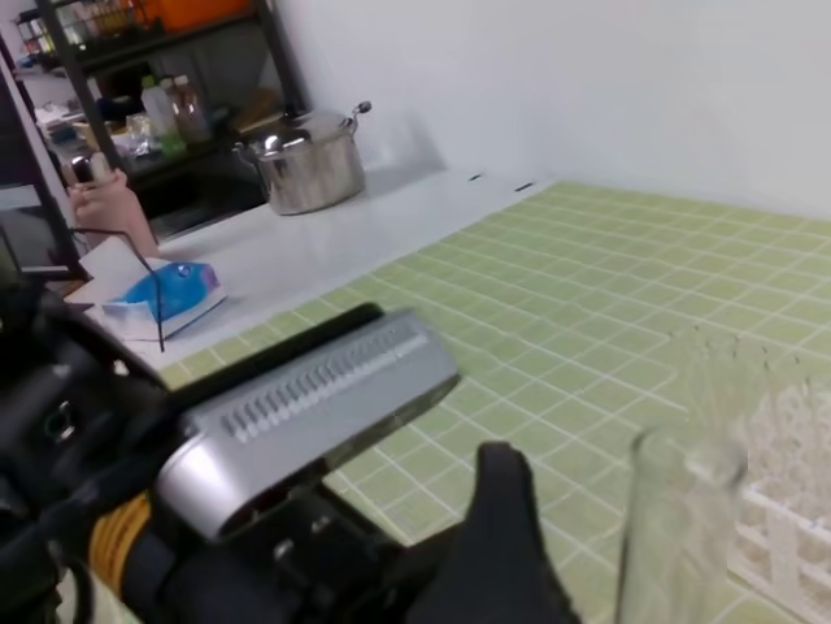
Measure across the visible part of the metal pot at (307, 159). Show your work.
Physical size ≈ 17.6 cm
Edge pixels: (301, 115), (318, 209)
Size in the image = sqrt((318 - 301)^2 + (209 - 115)^2) = 96 px
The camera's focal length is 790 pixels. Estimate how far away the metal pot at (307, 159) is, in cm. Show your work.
Distance from the camera = focal length * physical size / size in the image = 790 * 17.6 / 96 = 144.8 cm
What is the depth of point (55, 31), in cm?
172.6
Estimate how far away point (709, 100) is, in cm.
93.2
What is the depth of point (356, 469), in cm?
65.4
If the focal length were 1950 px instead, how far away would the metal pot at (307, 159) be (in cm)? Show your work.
Distance from the camera = focal length * physical size / size in the image = 1950 * 17.6 / 96 = 357.5 cm
